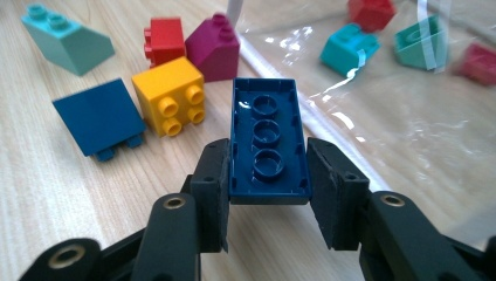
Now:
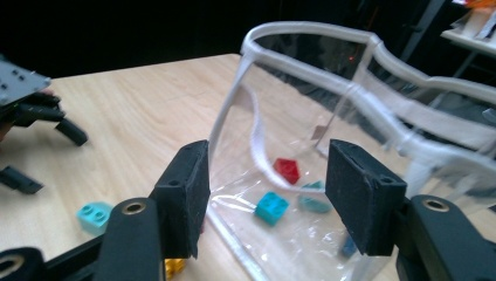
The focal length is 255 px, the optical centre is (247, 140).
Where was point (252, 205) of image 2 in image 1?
[313, 50]
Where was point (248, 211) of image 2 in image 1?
[308, 56]
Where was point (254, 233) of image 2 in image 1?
[319, 85]
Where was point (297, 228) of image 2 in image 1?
[390, 86]
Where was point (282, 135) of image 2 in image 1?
out of view
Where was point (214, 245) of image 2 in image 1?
hidden
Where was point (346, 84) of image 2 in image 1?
out of view
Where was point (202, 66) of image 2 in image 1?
out of view
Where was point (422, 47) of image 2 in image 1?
out of view
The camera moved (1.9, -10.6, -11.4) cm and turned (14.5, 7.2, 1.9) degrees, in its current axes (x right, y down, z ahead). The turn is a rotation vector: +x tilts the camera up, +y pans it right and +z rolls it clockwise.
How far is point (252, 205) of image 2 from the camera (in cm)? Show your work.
In image 1: (313, 50)
Lens distortion: small
With the camera's turn undone = (313, 50) rotated by (-14.5, -7.2, -1.9) degrees = (275, 118)
Shift in y = 118 - 205 = -87 px
Pixels from centre = 118 - 140 = -22 px
Depth = (focal length × move down - pixels from centre × move ahead) / shift = (255 × (-10.6) - (-22) × (-11.4)) / (-87) = (-2703 - 250.8) / (-87) = -2953.8 / (-87) = 34.0 cm
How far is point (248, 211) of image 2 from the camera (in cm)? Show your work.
In image 1: (308, 56)
Lens distortion: small
With the camera's turn undone = (308, 56) rotated by (-14.5, -7.2, -1.9) degrees = (271, 123)
Shift in y = 123 - 211 = -88 px
Pixels from centre = 123 - 140 = -17 px
Depth = (focal length × move down - pixels from centre × move ahead) / shift = (255 × (-10.6) - (-17) × (-11.4)) / (-88) = (-2703 - 193.8) / (-88) = -2896.8 / (-88) = 32.9 cm
